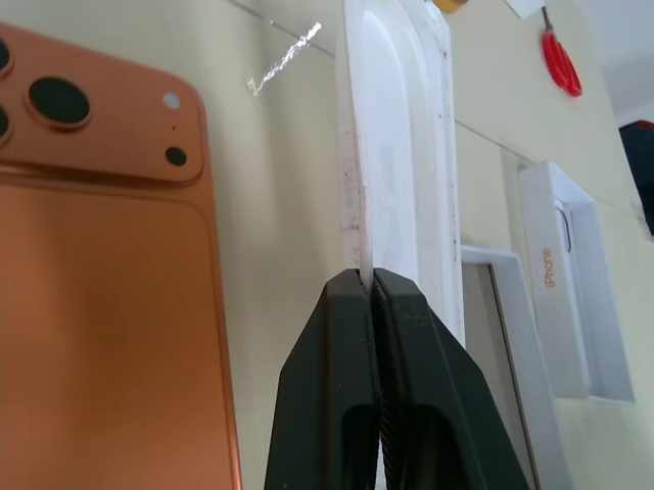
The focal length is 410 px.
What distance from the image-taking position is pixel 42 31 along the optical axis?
0.134 m

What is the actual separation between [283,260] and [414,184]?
0.062 m

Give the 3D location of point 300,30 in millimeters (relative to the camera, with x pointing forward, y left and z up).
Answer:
(213, 14, 116)

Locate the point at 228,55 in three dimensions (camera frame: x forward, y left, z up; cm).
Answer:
(17.9, 4.4, 8.6)

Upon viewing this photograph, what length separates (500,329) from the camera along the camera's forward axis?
10.34 inches

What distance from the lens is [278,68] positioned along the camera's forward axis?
0.196 m

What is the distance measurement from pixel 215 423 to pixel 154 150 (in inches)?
3.56

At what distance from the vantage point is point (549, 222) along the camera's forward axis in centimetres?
31.0

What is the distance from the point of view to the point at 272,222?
172 millimetres

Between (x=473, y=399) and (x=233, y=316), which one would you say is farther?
(x=233, y=316)

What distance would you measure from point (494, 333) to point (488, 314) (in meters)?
0.012

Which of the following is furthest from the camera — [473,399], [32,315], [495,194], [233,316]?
[495,194]

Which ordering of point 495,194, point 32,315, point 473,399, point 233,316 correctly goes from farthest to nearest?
1. point 495,194
2. point 233,316
3. point 32,315
4. point 473,399

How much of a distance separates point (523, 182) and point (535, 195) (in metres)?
0.018

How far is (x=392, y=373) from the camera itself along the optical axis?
0.064 meters

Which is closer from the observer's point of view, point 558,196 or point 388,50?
point 388,50

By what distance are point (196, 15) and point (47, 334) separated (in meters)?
0.144

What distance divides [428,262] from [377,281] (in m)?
0.072

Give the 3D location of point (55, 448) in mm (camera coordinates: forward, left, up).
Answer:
(98, 67, -50)

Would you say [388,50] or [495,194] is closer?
[388,50]

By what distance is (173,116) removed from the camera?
14.1 centimetres

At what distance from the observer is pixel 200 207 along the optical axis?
0.460 ft

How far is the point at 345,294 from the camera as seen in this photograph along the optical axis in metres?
0.078
